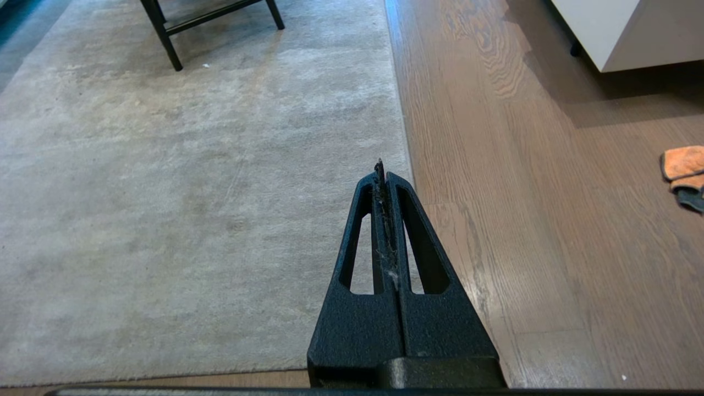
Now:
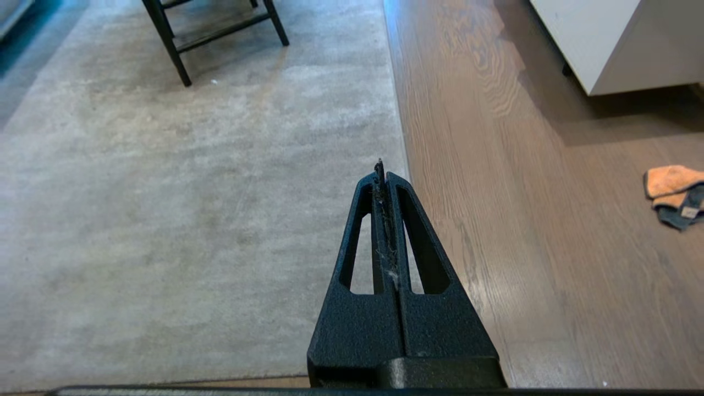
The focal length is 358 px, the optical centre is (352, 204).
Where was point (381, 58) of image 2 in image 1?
[380, 41]
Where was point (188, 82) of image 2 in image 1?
[179, 66]
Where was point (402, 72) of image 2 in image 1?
[402, 55]
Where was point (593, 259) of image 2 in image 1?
[608, 244]
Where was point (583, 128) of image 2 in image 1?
[593, 110]
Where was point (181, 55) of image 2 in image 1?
[172, 38]
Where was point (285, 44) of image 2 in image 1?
[280, 27]
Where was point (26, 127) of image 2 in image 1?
[9, 112]
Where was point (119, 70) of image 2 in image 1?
[107, 55]
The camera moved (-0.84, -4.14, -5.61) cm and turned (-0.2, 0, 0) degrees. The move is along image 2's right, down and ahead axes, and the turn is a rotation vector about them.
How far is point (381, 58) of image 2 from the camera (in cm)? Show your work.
Same point in image 1: (380, 41)
Lens distortion: small
Corrected for the turn = (380, 41) rotated by (0.2, 0, 0) degrees = (380, 39)
Disparity in y = 39 − 58 = -19 px
Pixels from centre = 39 − 204 = -165 px
Depth = (focal length × move down − pixels from centre × move ahead) ÷ disparity = (358 × (-4.14) − (-165) × (-5.61)) ÷ (-19) = (-1482.12 − 925.65) ÷ (-19) = -2407.77 ÷ (-19) = 126.7 cm
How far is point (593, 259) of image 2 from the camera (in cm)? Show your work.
Same point in image 1: (608, 244)
Lens distortion: small
Corrected for the turn = (608, 244) rotated by (0.2, 0, 0) degrees = (608, 243)
Disparity in y = 243 − 259 = -16 px
Pixels from centre = 243 − 204 = 39 px
Depth = (focal length × move down − pixels from centre × move ahead) ÷ disparity = (358 × (-4.14) − 39 × (-5.61)) ÷ (-16) = (-1482.12 − (-218.79)) ÷ (-16) = -1263.33 ÷ (-16) = 79.0 cm
